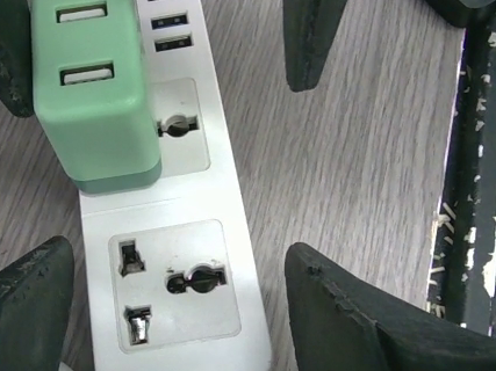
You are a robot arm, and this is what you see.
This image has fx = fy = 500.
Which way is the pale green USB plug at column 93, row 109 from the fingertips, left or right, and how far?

Left by 1.8 centimeters.

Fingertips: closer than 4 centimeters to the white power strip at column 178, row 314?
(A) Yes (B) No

(A) Yes

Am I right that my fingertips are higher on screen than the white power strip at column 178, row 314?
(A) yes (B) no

(A) yes

